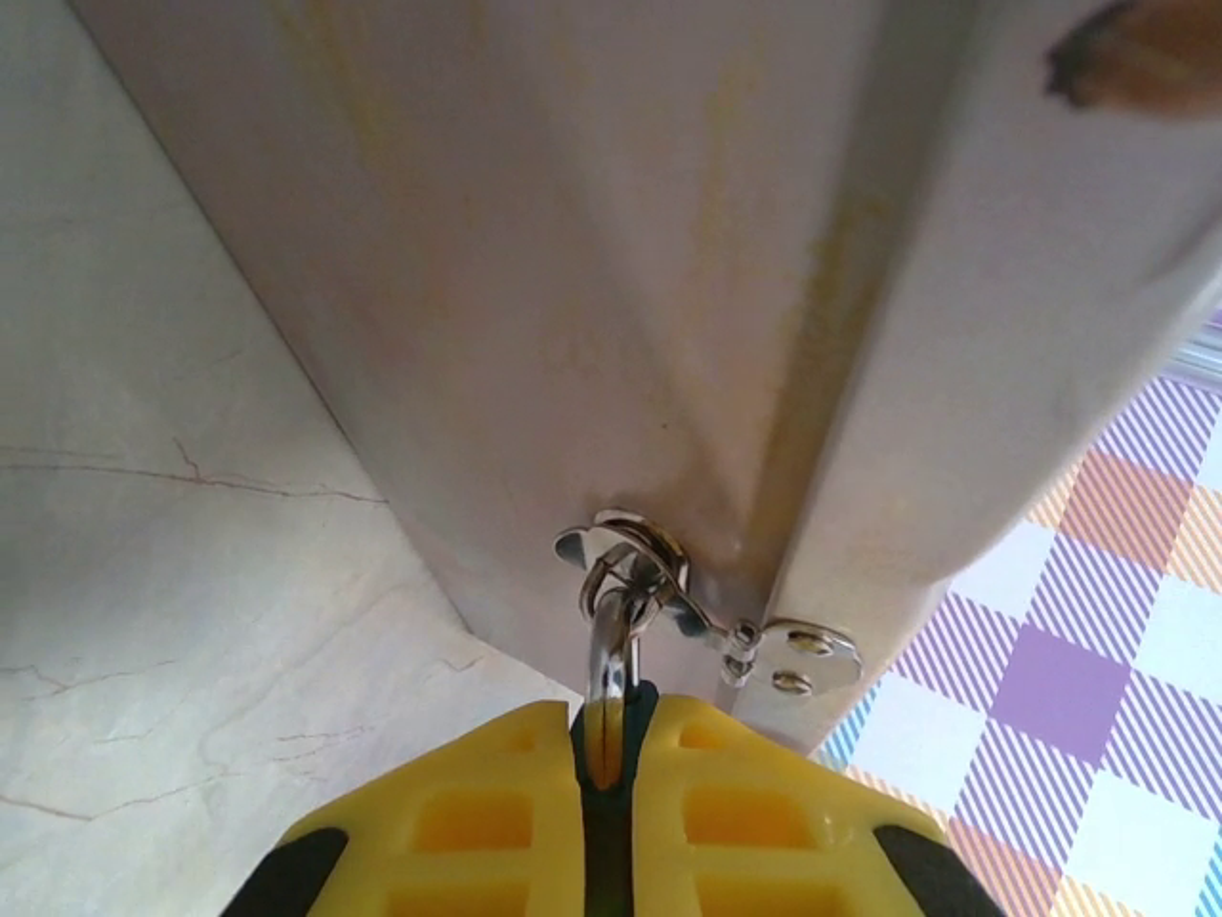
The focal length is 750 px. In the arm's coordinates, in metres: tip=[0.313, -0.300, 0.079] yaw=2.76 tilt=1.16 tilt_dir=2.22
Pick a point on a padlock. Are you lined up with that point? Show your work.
Padlock: pixel (608, 658)
Where the gripper would land if lowered straight down: (240, 557)
Gap right in the picture ~ 0.005 m
Gap up in the picture ~ 0.015 m (as if seen from straight overhead; perspective puts the point's pixel below the landing spot)
Picture right, in the arm's axes = (cos(yaw), sin(yaw)) = (cos(2.76), sin(2.76)) = (-0.928, 0.372)
Picture up, in the arm's axes = (-sin(yaw), cos(yaw)) = (-0.372, -0.928)
Move = gap right * picture right + gap up * picture up = 0.005 * (-0.928, 0.372) + 0.015 * (-0.372, -0.928) = (-0.010, -0.012) m
Target = tip + move = (0.313, -0.300) + (-0.010, -0.012) = (0.303, -0.312) m
Distance to move = sqrt((-0.010)**2 + (-0.012)**2) = 0.016 m
Lined up (within 0.02 m)? 0.016 < 0.02, so yes
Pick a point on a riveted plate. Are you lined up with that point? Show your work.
Riveted plate: pixel (795, 658)
Where the gripper would land if lowered straight down: (240, 557)
Gap right in the picture ~ 0.020 m
Gap up in the picture ~ 0.003 m
Picture right, in the arm's axes = (cos(yaw), sin(yaw)) = (cos(2.76), sin(2.76)) = (-0.928, 0.372)
Picture up, in the arm's axes = (-sin(yaw), cos(yaw)) = (-0.372, -0.928)
Move = gap right * picture right + gap up * picture up = 0.020 * (-0.928, 0.372) + 0.003 * (-0.372, -0.928) = (-0.020, 0.005) m
Target = tip + move = (0.313, -0.300) + (-0.020, 0.005) = (0.293, -0.295) m
Distance to move = sqrt((-0.020)**2 + 0.005**2) = 0.021 m
Lined up (within 0.02 m)? 0.021 >= 0.02, so no
